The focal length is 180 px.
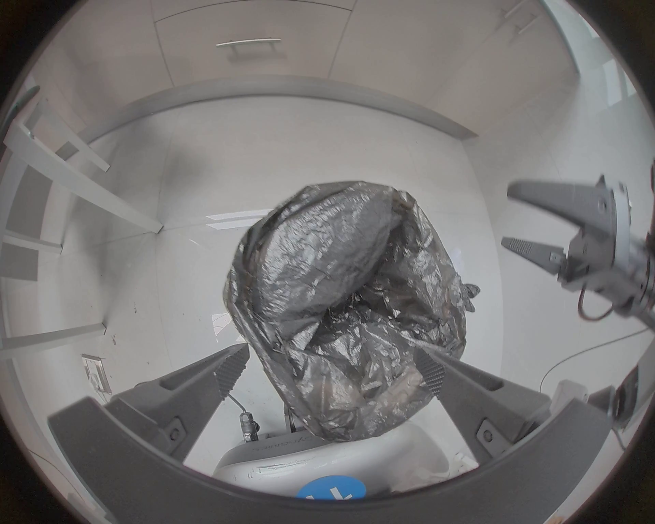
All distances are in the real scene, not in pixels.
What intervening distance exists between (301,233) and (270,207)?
29.2 cm

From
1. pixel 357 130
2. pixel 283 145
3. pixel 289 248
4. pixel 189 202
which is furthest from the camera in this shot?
pixel 357 130

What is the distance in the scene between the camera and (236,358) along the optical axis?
79 mm

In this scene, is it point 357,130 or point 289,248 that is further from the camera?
point 357,130

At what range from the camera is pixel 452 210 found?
58.1 centimetres

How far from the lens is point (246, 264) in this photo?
141mm

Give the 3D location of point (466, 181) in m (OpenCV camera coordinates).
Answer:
(0.650, -0.374, 0.648)

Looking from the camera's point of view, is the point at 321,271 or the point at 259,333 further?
the point at 321,271

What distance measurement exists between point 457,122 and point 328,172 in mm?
692

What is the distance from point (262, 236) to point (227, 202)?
31.5 centimetres

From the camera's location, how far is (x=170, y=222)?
0.334 m

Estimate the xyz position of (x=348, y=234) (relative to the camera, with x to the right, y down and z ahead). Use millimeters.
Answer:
(21, -26, 168)

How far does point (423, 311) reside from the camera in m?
0.187

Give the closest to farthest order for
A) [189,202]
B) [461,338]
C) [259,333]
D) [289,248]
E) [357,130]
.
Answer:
[259,333] → [289,248] → [461,338] → [189,202] → [357,130]

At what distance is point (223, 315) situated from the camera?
1.138 feet

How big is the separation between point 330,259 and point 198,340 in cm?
37.7

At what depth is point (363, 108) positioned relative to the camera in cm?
53.6

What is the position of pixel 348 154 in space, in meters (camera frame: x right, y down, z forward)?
(0.065, -0.324, 0.483)

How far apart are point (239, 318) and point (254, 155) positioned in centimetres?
45.3

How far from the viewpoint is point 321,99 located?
1.620 feet

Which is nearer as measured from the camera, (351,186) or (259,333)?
(259,333)

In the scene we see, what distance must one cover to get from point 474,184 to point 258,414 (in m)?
1.214

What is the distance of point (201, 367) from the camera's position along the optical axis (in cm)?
5.8
